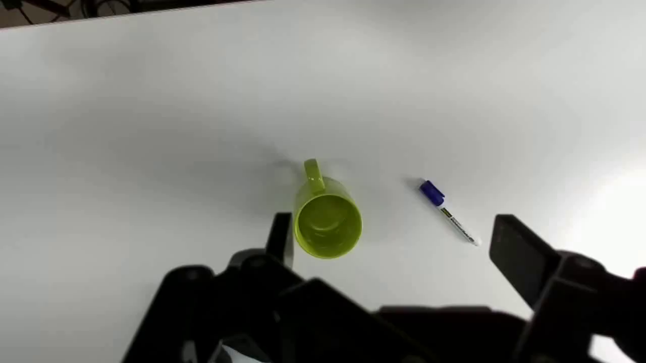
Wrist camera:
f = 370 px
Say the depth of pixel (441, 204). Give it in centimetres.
55.8 centimetres.
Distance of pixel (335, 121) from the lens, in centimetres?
51.8 centimetres.
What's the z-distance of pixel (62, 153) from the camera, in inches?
19.6 inches.
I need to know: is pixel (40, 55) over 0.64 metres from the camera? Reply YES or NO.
NO.
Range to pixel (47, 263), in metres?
0.532 metres.
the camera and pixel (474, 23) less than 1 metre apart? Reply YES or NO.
YES.
